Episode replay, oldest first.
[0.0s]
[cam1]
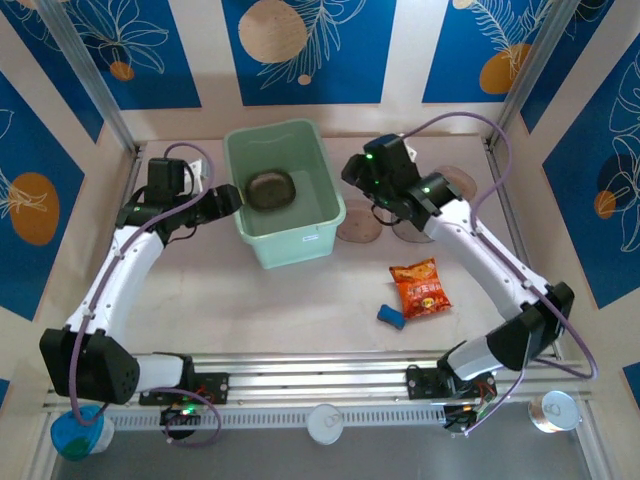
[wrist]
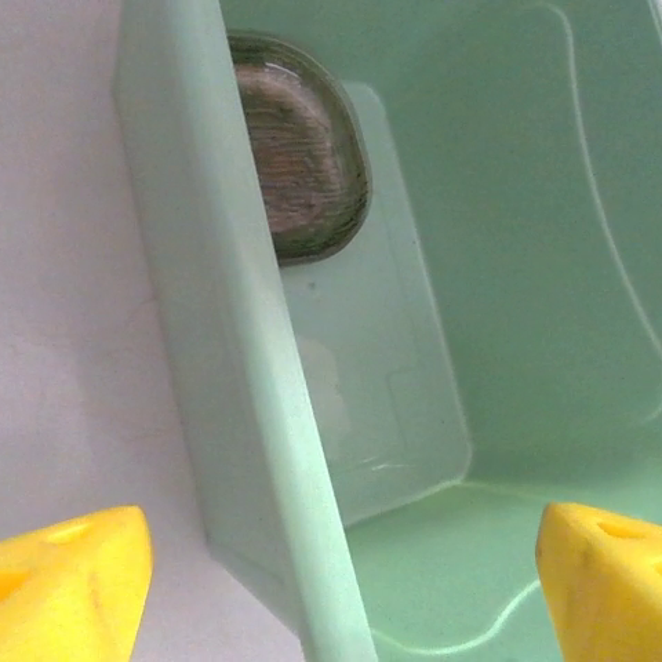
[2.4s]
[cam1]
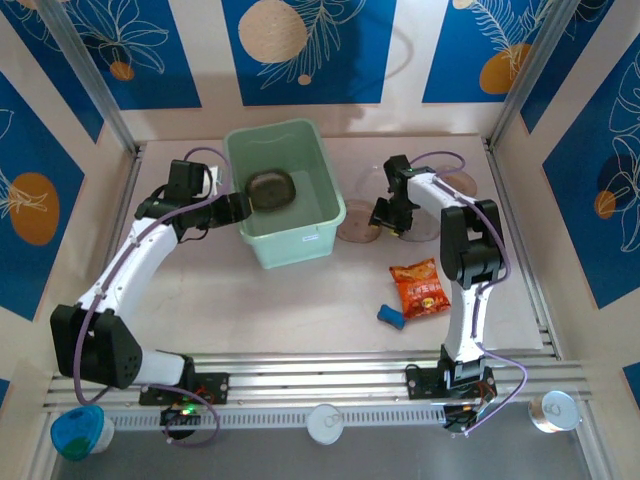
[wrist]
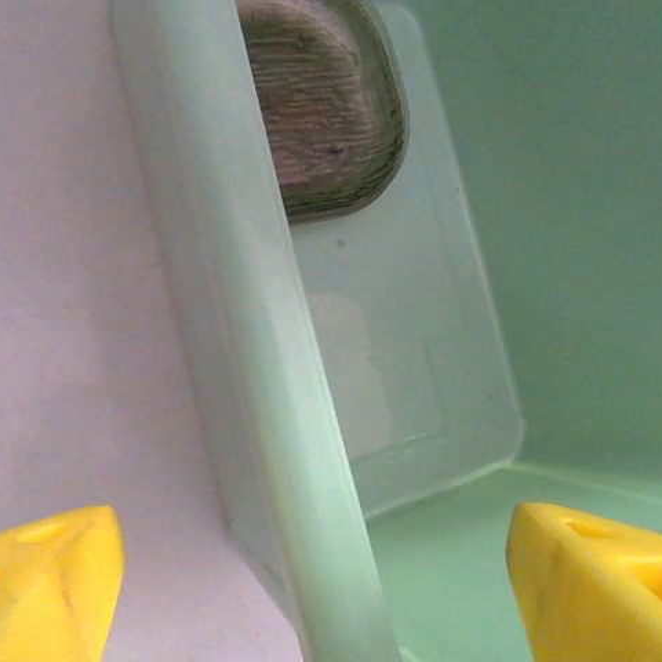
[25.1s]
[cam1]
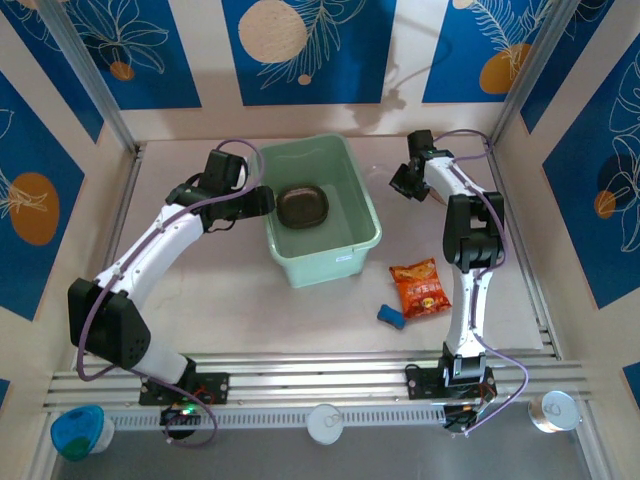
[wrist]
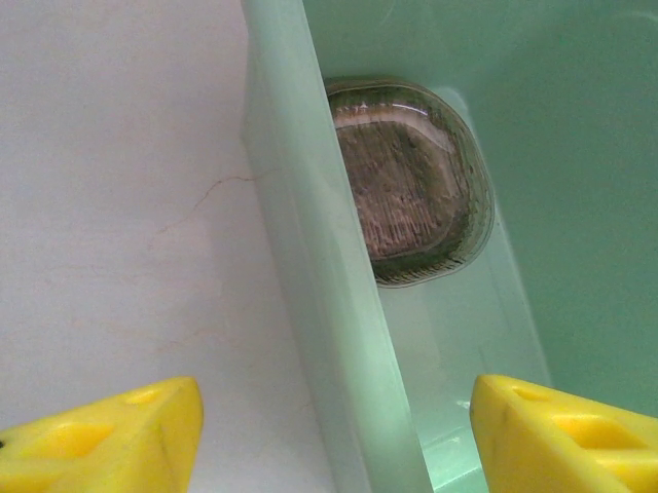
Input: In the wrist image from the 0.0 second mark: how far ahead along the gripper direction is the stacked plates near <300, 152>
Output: ~0.307 meters.
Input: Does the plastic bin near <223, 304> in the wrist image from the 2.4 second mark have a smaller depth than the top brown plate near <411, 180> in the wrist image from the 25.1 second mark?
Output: Yep.
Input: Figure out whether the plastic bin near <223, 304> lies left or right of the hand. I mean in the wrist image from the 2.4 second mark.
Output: Left.
